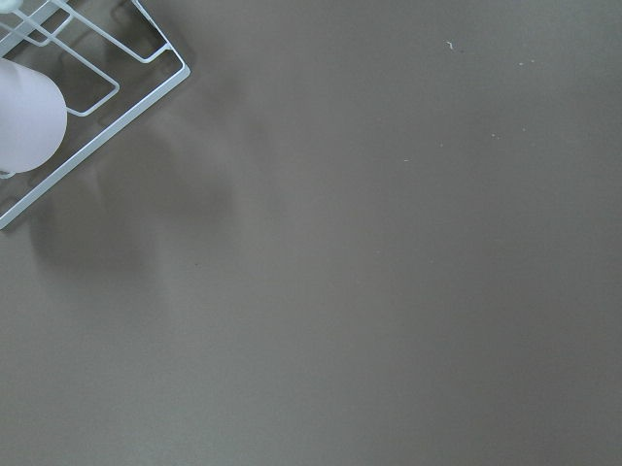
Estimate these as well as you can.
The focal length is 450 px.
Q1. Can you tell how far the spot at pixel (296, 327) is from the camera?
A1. About 388 millimetres.

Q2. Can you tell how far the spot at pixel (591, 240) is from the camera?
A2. About 371 millimetres.

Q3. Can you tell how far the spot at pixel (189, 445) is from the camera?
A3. About 391 millimetres.

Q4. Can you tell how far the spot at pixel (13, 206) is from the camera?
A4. About 412 millimetres.

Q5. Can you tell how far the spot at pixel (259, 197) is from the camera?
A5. About 395 millimetres.

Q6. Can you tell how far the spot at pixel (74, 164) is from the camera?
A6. About 406 millimetres.

